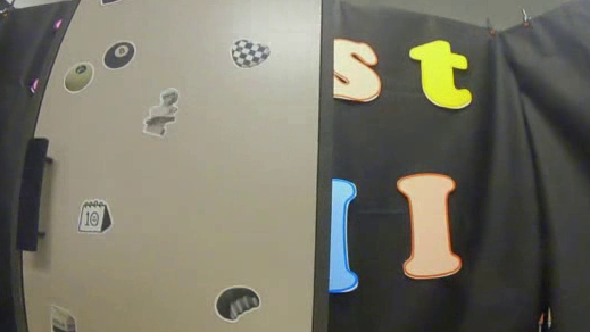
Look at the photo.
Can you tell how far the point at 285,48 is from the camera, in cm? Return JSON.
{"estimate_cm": 40.9}

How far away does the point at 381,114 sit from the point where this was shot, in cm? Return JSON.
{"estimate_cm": 94.8}

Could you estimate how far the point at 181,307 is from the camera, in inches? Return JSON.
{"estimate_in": 13.3}

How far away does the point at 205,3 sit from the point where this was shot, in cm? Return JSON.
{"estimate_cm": 43.0}

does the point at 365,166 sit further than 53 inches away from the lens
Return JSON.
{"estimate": false}

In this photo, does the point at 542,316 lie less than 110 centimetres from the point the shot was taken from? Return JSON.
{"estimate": true}

